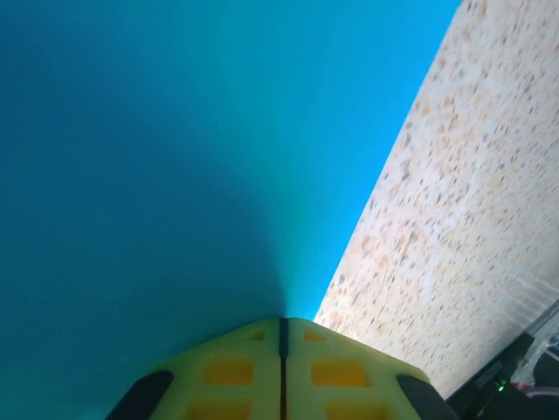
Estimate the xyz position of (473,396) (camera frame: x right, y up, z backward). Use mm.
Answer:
(179, -173, -310)

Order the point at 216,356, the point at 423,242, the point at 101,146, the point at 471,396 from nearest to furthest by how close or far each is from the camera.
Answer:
the point at 101,146 → the point at 216,356 → the point at 423,242 → the point at 471,396

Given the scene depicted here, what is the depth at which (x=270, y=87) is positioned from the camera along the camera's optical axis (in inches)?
2.41

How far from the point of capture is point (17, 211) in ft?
0.152

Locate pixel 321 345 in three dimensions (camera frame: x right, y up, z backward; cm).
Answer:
(0.9, -2.9, -7.3)

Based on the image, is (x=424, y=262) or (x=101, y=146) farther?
(x=424, y=262)

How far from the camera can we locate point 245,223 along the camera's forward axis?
71mm

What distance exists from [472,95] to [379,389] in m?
0.088

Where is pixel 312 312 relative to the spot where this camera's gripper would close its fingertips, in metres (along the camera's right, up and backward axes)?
(0.009, 0.003, -0.009)

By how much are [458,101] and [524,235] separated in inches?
5.89

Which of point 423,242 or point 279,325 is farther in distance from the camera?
point 423,242

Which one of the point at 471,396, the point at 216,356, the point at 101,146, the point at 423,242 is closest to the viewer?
the point at 101,146

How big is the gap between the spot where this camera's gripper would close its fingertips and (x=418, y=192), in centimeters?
6.0

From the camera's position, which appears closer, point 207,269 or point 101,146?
point 101,146

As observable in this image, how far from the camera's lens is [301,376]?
2.43 inches

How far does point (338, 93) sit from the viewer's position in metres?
0.071

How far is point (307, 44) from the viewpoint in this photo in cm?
6.2

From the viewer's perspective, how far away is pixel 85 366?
0.063m

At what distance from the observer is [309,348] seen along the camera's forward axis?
7.2cm

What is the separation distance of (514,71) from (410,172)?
5.2 centimetres

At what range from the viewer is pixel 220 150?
6.1 centimetres

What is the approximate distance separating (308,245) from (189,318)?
3.3cm

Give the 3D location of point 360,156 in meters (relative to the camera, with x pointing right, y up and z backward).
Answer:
(0.020, 0.013, -0.084)

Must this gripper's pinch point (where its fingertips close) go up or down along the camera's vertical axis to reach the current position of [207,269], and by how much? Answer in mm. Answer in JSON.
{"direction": "up", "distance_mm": 22}

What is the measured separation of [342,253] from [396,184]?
2.5 cm

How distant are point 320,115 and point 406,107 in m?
0.029

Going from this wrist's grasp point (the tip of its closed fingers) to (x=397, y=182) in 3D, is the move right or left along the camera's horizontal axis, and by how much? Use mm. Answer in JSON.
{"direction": "right", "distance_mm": 33}
